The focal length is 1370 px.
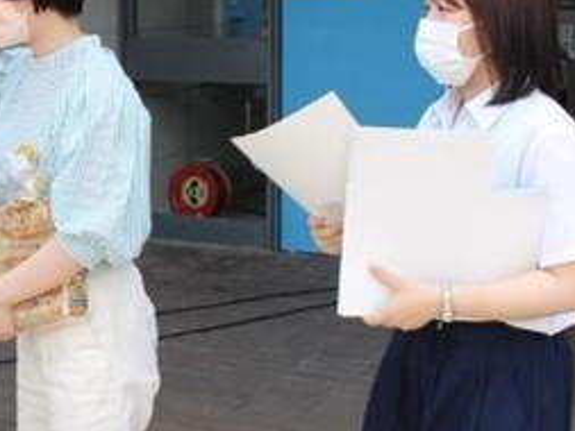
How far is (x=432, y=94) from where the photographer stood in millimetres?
7465

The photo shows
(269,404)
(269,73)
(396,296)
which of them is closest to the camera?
(396,296)

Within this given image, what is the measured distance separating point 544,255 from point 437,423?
0.39 metres

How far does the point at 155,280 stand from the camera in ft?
24.0

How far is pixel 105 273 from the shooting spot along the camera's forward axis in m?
2.81

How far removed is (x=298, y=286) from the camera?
715 cm

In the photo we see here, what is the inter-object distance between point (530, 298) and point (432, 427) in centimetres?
34

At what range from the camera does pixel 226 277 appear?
7.36 m

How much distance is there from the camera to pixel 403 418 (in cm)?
271

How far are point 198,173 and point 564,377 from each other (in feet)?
18.8

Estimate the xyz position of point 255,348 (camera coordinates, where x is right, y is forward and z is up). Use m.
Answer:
(-0.14, 6.03, -0.58)

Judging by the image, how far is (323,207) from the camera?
271 cm

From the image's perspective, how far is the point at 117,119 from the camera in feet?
8.82

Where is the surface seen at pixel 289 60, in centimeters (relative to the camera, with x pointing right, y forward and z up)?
(1, 777, 88)

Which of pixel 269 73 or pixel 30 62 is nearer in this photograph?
pixel 30 62

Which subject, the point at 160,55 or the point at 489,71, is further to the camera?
the point at 160,55

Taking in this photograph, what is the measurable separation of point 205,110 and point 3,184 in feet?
18.8

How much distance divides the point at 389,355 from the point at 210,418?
2479 mm

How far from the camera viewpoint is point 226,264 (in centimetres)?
767

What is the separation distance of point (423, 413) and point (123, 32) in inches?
226

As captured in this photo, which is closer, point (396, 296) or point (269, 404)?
point (396, 296)

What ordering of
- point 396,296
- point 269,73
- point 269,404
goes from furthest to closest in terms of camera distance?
point 269,73, point 269,404, point 396,296

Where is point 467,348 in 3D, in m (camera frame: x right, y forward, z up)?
(0.32, 2.56, -0.24)
